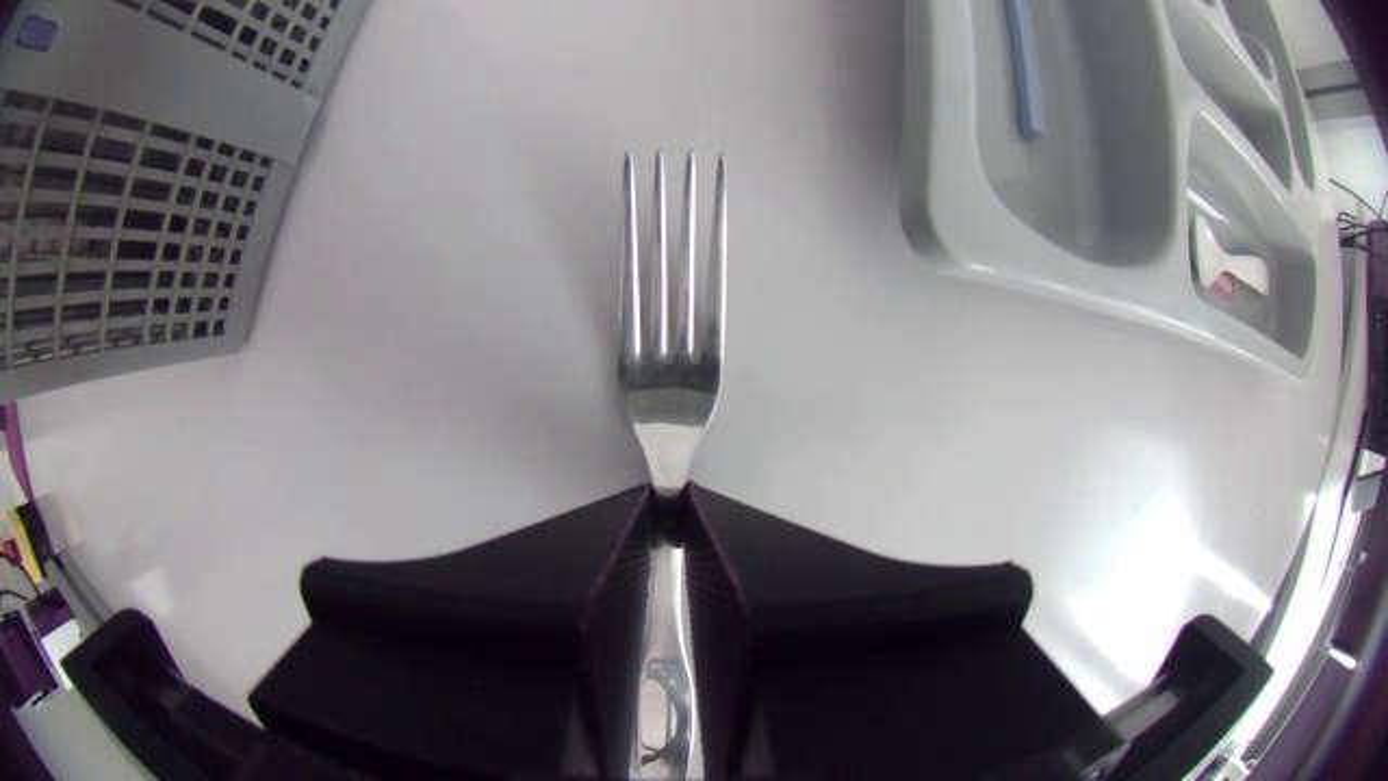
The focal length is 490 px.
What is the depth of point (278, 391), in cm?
11.6
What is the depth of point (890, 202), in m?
0.109
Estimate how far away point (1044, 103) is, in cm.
10.0
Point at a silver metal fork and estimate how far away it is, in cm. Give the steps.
Position in the image: (673, 337)
Endpoints: (622, 323), (724, 325)
Size in pixels = √((724 - 622)² + (325 - 323)²) = 102 px
Actual size ≈ 2.3 cm
Depth = focal length × actual size / size in pixels = 490 × 2.3 / 102 = 11.0 cm
